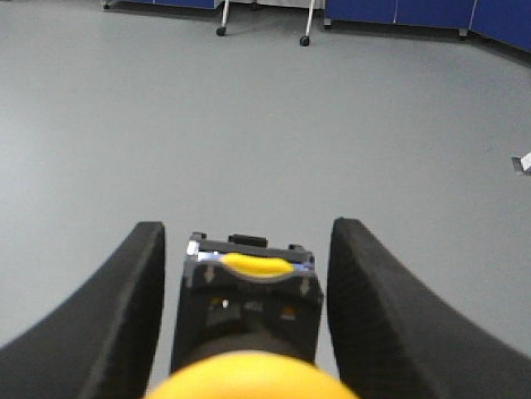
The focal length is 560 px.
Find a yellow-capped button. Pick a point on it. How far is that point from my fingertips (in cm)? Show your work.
Where the fingertips would meet: pixel (246, 262), depth ≈ 12.0 cm
Yellow-capped button: pixel (264, 268), depth ≈ 11.8 cm
Ahead = object depth − fingertip depth = 11.8 − 12.0 = -0.2 cm
Right of the fingertips ≈ 0.4 cm
Down from the fingertips ≈ 0.1 cm
Distance = √(ahead² + right² + down²) = √((-0.2)² + 0.4² + 0.1²) = 0.5 cm
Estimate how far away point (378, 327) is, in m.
0.083
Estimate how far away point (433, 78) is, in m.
2.677
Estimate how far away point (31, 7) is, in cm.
366.9
